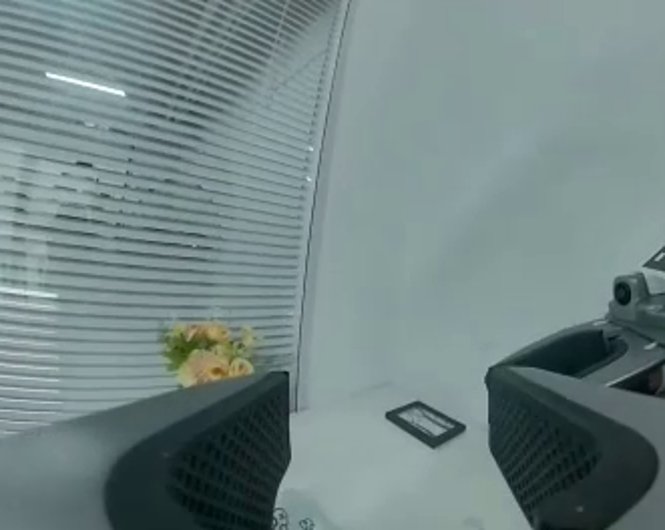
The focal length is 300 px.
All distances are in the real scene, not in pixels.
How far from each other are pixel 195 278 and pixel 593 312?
786mm

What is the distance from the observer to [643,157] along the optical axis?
1.157ft

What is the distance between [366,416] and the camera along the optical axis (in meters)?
0.731

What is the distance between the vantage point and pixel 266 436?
0.084 meters

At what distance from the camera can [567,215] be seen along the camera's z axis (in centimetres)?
48.7

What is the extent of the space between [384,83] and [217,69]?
0.451 meters

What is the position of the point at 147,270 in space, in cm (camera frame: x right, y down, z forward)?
(-35.0, 1.6, 55.9)

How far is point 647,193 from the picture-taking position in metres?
0.355

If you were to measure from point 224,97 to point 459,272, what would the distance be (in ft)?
2.204

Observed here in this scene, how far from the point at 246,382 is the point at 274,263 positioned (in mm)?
613

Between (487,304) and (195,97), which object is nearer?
(195,97)

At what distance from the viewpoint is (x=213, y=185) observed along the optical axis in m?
0.606

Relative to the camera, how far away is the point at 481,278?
65.5 centimetres

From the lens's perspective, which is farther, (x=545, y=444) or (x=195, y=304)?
(x=195, y=304)

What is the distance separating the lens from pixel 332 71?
68.0 cm

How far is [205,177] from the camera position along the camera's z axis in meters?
0.596

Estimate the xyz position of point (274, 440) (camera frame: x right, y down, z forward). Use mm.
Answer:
(-19, 53, 88)

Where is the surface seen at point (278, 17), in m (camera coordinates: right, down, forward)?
(-0.161, -0.585, 0.601)

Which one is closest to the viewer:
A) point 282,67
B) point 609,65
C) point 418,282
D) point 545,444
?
point 545,444

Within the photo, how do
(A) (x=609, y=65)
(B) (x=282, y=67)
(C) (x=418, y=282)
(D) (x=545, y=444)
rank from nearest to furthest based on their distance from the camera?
(D) (x=545, y=444) < (A) (x=609, y=65) < (B) (x=282, y=67) < (C) (x=418, y=282)

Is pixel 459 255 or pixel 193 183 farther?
pixel 459 255

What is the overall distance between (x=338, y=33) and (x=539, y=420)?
2.924 ft

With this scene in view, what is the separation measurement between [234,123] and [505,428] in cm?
68.4
